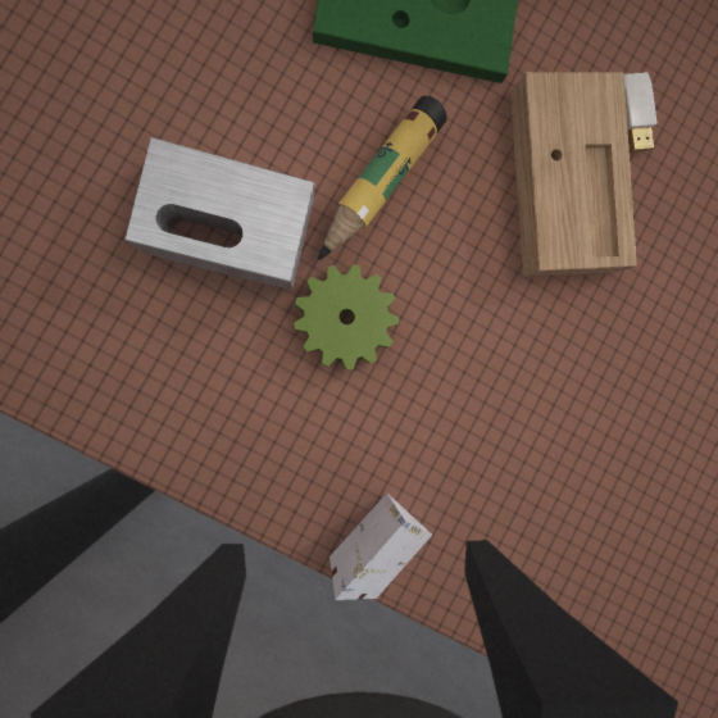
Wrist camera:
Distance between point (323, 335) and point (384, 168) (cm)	8.9 centimeters
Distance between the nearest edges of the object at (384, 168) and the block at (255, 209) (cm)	0.9 centimeters
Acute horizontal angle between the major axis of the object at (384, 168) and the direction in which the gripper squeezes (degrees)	53 deg
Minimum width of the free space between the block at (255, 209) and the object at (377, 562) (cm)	11.9 centimeters
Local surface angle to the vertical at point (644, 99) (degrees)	90 deg
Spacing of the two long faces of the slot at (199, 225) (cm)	1.4 centimeters
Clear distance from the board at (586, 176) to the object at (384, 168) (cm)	4.1 centimeters
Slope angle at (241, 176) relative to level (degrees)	0 deg
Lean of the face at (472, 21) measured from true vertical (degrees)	90 deg
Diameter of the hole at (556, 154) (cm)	0.6 centimeters
